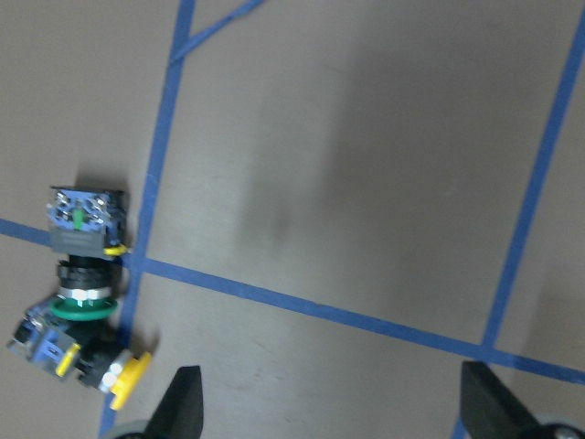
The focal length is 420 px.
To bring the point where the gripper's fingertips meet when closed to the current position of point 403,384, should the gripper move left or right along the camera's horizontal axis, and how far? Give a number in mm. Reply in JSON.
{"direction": "right", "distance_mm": 57}

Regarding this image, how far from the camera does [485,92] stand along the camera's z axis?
0.252 meters

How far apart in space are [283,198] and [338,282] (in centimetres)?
6.2

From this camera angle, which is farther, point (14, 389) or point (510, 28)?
point (14, 389)

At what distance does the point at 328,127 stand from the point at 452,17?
9.4cm

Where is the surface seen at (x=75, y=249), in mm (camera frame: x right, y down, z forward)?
(-131, 17, 252)

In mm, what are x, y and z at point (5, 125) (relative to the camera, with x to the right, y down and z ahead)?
(-170, -56, 248)

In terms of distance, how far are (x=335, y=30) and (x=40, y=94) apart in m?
0.177

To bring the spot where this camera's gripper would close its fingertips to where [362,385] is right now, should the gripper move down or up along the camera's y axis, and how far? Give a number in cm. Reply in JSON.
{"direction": "down", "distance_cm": 4.8}

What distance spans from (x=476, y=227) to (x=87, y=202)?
234 millimetres

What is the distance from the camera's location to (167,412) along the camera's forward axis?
0.116m

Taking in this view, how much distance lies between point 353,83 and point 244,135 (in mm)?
71

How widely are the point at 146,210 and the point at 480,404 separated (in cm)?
20.6

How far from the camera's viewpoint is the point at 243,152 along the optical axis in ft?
0.837

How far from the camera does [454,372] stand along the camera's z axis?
27.3 cm

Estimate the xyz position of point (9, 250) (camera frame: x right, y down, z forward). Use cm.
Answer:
(-17.7, 1.8, 26.2)

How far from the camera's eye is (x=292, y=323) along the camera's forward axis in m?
0.266

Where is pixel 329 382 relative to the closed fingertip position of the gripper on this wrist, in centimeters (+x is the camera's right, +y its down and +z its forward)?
(1.0, 4.6, 11.1)

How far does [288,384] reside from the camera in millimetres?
272

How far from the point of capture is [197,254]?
26.2 cm

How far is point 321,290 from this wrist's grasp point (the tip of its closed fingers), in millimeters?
104

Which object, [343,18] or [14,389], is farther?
[14,389]

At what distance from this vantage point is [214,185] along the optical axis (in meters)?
0.258

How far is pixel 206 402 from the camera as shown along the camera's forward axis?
276 millimetres
